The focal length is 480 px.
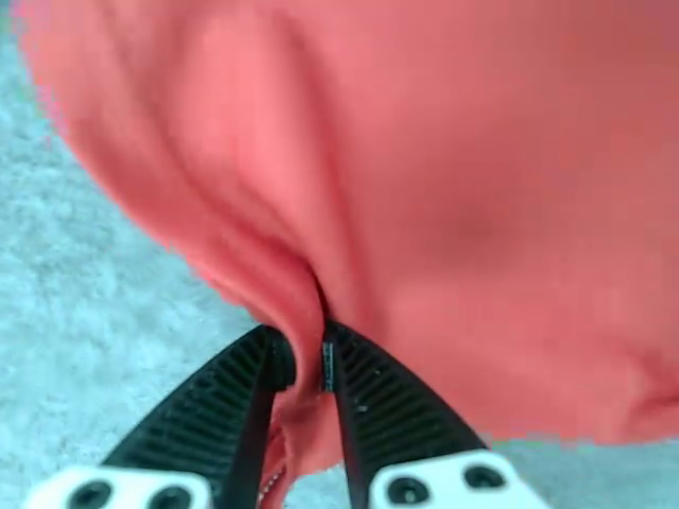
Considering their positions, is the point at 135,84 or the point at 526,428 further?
the point at 526,428

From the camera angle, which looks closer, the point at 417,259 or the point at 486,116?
the point at 486,116

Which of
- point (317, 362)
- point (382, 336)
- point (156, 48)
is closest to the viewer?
point (156, 48)

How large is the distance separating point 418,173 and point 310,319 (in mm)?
47

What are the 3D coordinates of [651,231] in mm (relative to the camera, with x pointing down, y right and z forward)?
(-5, 87, 130)

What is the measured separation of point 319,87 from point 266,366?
6.4 cm

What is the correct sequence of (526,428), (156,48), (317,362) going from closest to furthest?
1. (156,48)
2. (317,362)
3. (526,428)

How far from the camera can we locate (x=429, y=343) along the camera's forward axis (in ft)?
0.484

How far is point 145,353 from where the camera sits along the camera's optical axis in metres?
0.160

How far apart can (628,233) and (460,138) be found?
0.056 m

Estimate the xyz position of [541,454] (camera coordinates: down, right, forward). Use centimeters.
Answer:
(7.9, 8.3, 18.8)

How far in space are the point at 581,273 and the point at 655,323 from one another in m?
0.032

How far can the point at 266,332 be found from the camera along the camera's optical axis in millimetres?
120

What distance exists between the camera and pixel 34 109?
0.386 feet

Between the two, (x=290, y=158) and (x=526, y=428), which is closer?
(x=290, y=158)

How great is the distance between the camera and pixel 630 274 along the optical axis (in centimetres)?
13.7

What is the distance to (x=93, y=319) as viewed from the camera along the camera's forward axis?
15.3 cm

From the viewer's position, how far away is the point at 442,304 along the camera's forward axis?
142 mm

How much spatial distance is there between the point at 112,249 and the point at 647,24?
0.473ft

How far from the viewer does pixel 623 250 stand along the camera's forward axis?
0.134 m

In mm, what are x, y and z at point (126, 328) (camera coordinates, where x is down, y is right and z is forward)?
(25, -64, 155)

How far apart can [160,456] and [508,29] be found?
0.108 meters

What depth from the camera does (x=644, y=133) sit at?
0.383 feet
